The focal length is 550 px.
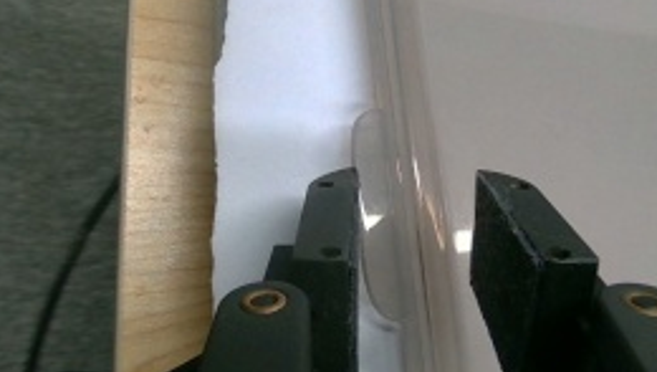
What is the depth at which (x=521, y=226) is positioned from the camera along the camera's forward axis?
8.1cm

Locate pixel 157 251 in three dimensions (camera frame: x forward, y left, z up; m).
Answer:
(0.120, 0.036, -0.014)

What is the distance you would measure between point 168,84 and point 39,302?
0.659 m

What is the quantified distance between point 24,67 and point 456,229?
2.558 feet

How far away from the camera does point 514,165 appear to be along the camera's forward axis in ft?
0.447

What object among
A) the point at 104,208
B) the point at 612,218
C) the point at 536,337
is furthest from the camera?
the point at 104,208

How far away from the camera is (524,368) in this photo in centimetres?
7.7

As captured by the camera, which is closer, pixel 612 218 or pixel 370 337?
pixel 370 337

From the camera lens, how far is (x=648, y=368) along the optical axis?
5.7 centimetres

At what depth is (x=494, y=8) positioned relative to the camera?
0.149 meters

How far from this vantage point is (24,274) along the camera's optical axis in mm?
686

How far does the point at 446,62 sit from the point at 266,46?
1.91 inches

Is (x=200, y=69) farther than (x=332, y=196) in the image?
Yes

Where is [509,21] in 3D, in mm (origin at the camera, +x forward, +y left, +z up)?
(152, -51, 46)

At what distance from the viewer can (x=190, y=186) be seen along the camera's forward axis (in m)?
0.126

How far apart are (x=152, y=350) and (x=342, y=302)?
0.056m

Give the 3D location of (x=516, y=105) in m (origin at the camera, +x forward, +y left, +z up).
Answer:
(0.145, -0.050, 0.022)

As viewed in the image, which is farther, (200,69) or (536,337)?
(200,69)

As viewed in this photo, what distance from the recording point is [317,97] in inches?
4.36

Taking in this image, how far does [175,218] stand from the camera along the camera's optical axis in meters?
0.123

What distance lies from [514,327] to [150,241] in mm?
78

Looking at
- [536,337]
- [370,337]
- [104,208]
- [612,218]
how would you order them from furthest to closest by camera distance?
[104,208] > [612,218] > [370,337] > [536,337]

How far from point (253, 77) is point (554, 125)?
91 millimetres
